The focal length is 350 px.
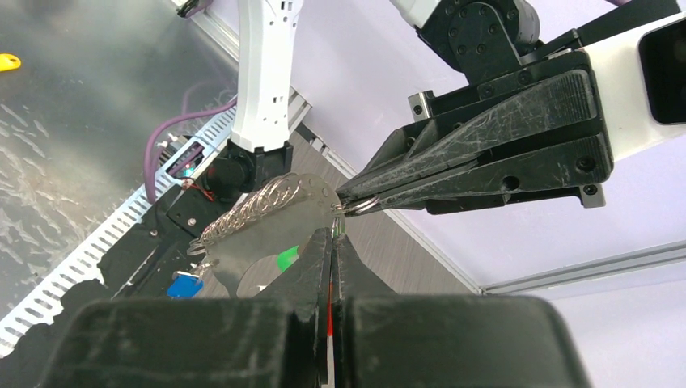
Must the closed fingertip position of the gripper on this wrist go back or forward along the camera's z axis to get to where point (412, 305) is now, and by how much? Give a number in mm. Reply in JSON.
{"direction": "back", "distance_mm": 115}

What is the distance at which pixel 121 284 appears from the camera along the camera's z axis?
0.425 metres

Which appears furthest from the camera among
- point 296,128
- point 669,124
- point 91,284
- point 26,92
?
point 296,128

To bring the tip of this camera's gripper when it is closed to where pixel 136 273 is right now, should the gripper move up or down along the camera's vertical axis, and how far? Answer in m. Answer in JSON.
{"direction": "down", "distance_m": 0.077}

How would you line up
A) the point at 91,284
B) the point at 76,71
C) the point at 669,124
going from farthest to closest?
the point at 76,71, the point at 91,284, the point at 669,124

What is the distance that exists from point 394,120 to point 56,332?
639 mm

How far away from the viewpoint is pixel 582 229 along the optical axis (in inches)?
30.31

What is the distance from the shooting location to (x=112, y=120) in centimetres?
49.4

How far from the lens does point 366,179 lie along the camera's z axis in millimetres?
167

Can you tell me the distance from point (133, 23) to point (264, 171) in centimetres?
37.2

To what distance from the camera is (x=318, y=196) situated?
166mm

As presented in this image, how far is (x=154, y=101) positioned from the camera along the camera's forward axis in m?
0.546

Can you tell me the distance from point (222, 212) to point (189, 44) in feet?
1.090

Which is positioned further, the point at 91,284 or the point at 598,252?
the point at 598,252

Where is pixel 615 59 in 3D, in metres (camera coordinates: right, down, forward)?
(0.126, -0.063, 0.157)

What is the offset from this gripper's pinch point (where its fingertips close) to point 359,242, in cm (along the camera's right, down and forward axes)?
(4.6, 7.4, 57.0)

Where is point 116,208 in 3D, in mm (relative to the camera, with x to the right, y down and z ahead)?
(-290, 14, 454)

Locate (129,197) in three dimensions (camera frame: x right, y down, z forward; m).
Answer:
(-0.283, -0.001, 0.469)

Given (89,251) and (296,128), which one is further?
(296,128)

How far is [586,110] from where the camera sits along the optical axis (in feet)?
0.501

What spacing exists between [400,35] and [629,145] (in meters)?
0.524

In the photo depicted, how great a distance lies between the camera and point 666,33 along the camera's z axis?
0.483ft

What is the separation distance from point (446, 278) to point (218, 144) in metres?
0.618

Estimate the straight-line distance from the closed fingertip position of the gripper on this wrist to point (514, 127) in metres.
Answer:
0.099

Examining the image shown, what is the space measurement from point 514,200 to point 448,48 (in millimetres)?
125

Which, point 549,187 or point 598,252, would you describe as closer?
point 549,187

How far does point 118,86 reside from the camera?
0.518 m
